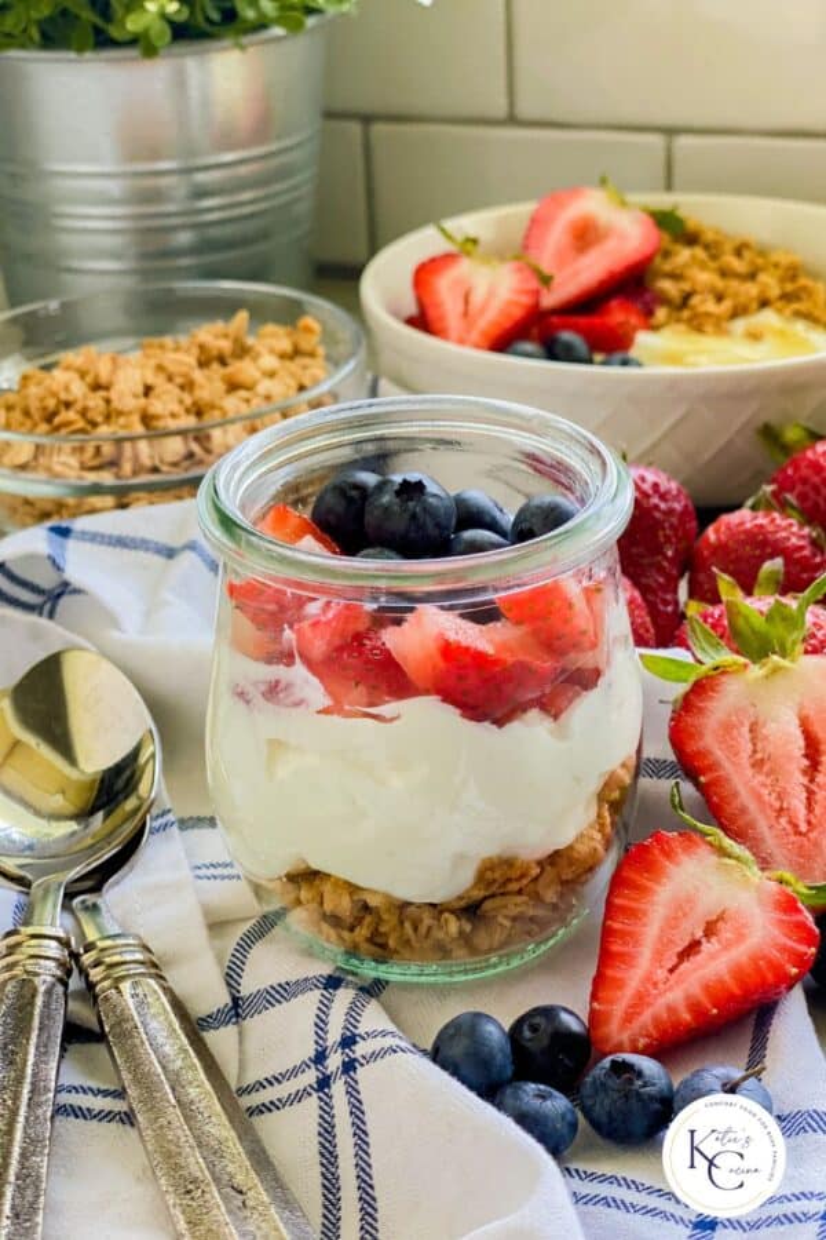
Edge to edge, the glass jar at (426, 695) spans 7.0 cm.
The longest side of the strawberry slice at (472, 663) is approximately 2.7 cm.
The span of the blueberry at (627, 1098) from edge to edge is 1.4 cm.
